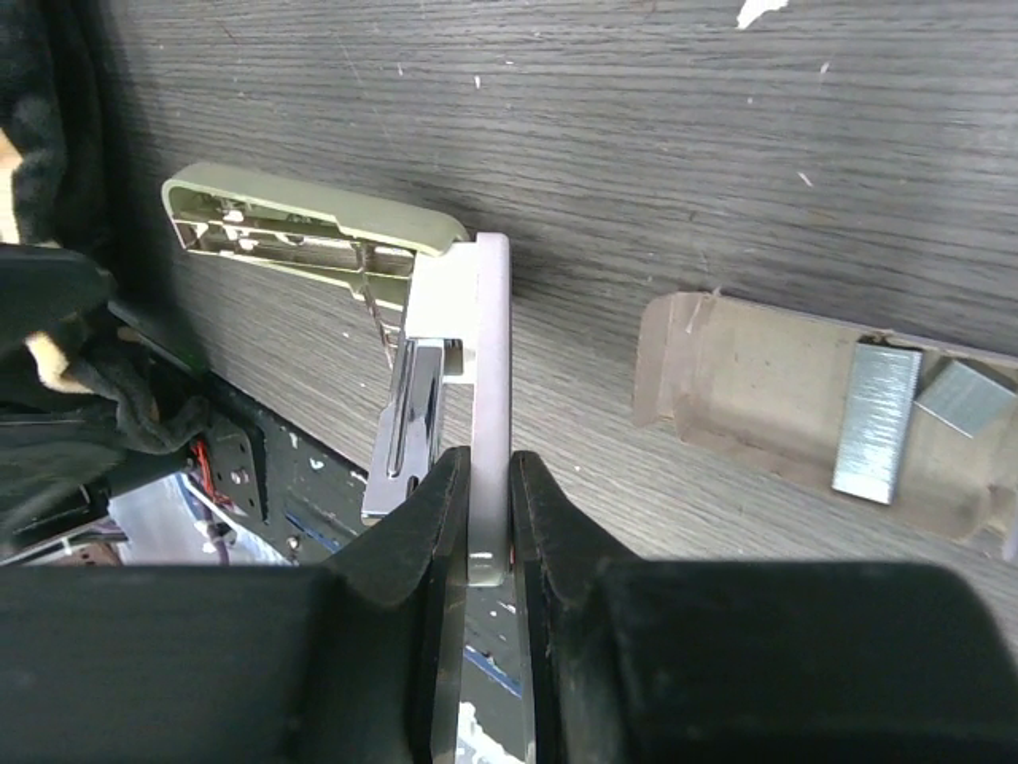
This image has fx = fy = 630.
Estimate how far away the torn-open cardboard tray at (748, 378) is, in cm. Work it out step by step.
True size ≈ 4.2 cm
Edges: (813, 489), (848, 324)
Apparent size = √((848 - 813)² + (489 - 324)²) = 169 px
Distance from the camera = focal length · true size / apparent size = 630 · 4.2 / 169 = 15.7 cm
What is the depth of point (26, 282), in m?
0.143
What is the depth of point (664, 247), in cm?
16.3
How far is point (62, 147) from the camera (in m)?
0.306
